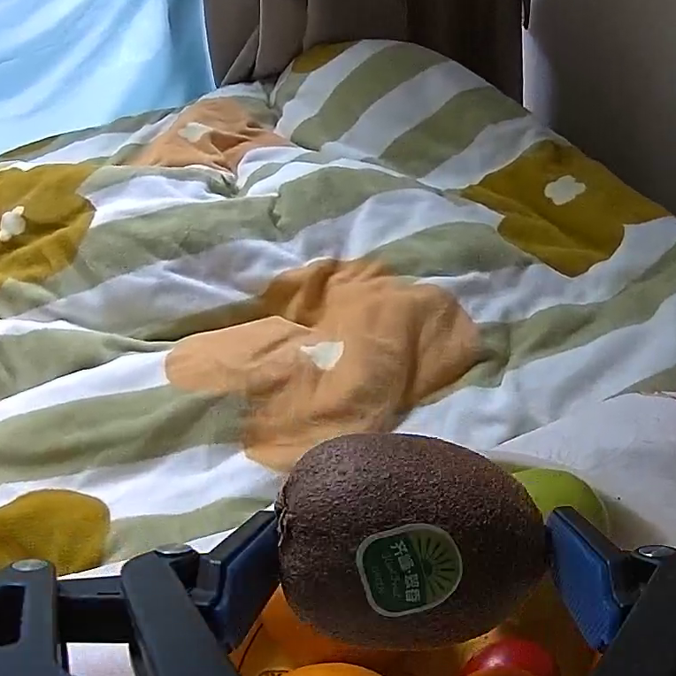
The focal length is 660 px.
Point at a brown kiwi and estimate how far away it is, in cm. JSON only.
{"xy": [414, 541], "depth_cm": 12.5}
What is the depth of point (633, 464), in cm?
29.2
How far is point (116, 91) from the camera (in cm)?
115.2
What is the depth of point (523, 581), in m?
0.133
